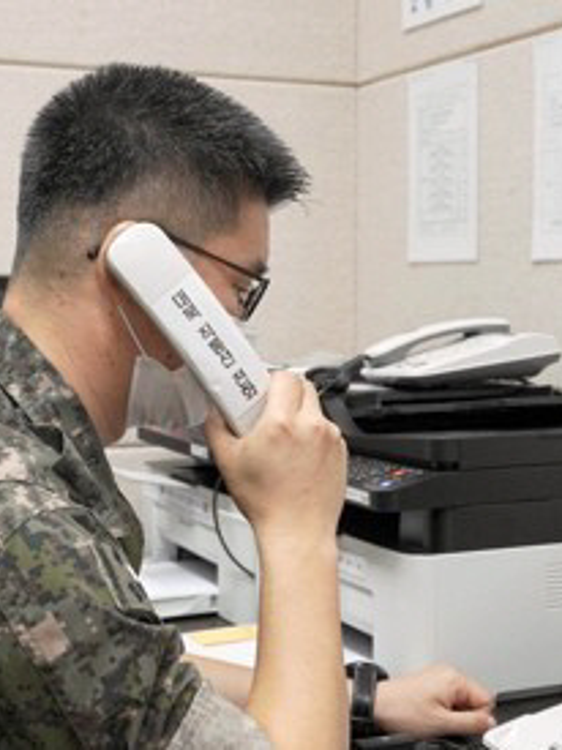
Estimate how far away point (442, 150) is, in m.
2.133
